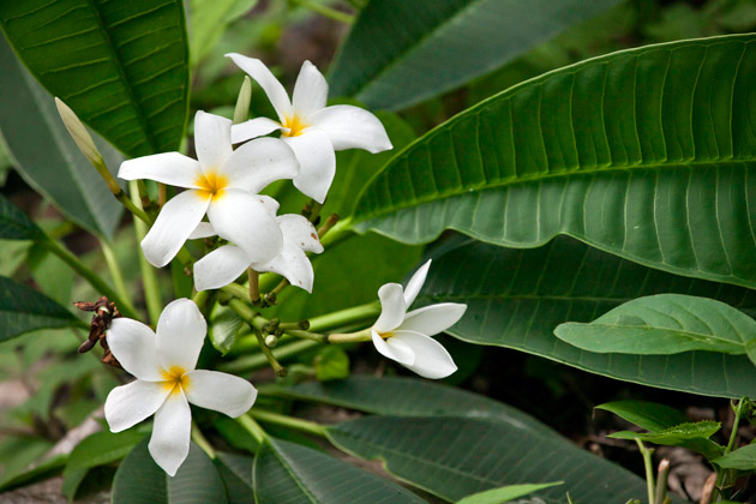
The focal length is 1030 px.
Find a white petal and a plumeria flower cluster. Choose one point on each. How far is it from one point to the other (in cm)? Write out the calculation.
White petal: at (163, 169), depth ~ 35.3 cm
Plumeria flower cluster: at (252, 249), depth ~ 34.3 cm
Gap across the image ~ 4.2 cm
Depth gap = 35.3 - 34.3 = 1.0 cm
Straight-line distance = sqrt(gap across the image**2 + depth gap**2) = sqrt(4.2**2 + 1.0**2) = 4.3 cm
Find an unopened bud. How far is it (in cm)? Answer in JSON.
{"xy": [79, 133], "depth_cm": 38.0}
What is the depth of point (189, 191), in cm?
35.6
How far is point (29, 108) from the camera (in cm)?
55.3
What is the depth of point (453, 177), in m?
0.435
